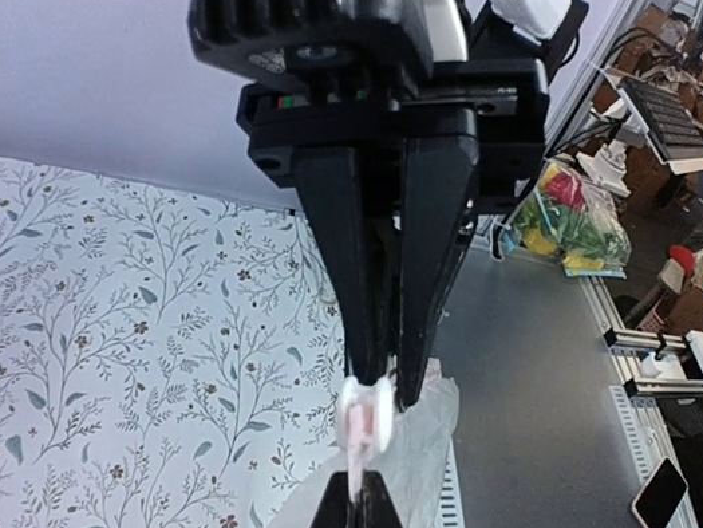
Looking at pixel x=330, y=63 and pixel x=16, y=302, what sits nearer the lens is pixel x=330, y=63.
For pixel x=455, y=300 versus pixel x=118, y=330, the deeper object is pixel x=455, y=300.
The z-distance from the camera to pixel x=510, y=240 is 834 millimetres.
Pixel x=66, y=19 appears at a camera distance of 523 millimetres.
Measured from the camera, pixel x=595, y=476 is 542 millimetres away.
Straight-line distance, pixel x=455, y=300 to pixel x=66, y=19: 747 millimetres.
